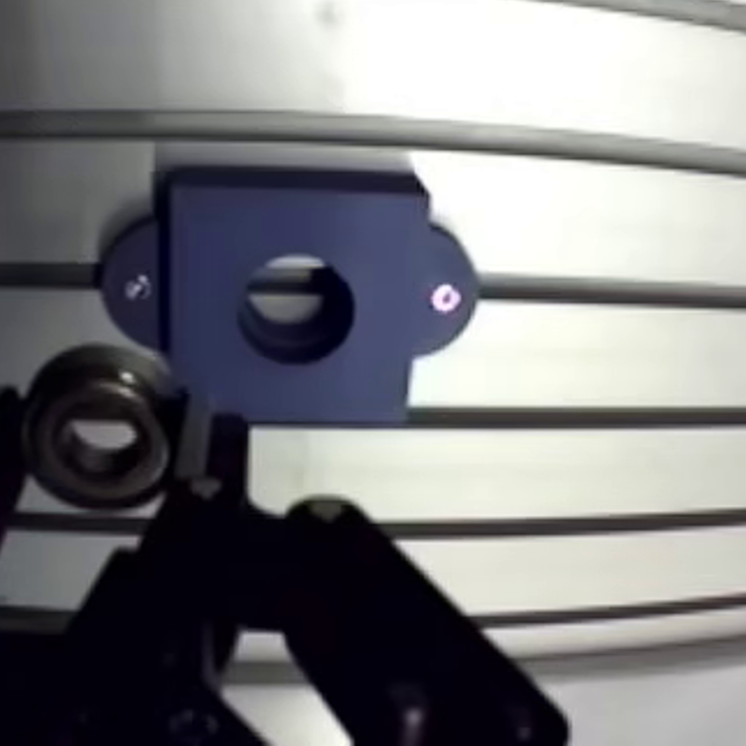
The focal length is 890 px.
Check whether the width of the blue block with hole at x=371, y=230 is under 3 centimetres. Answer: no
